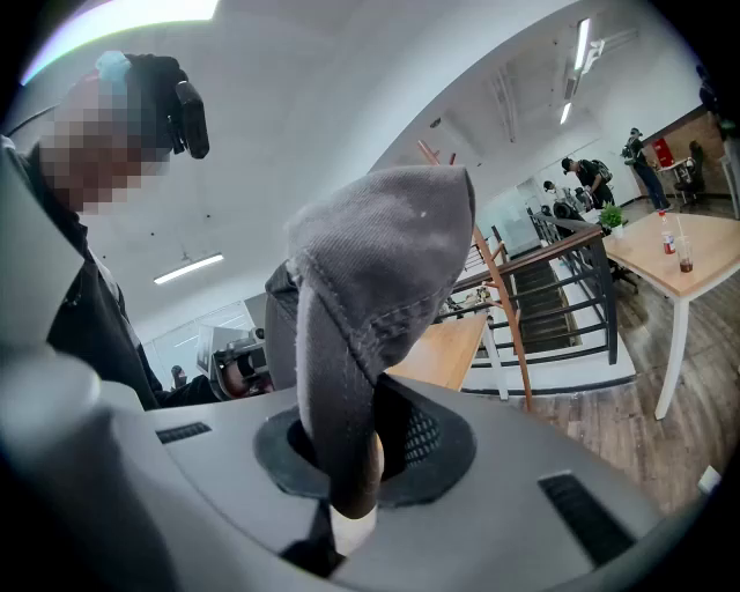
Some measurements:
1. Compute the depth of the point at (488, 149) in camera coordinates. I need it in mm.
About 3064 millimetres.
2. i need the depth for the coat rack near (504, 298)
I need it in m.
About 0.572 metres.
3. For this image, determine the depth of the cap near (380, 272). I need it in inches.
About 3.0 inches.
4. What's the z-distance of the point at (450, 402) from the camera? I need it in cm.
About 6.9 centimetres.
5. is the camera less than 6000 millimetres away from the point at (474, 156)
Yes.
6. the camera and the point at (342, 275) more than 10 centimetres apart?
No.
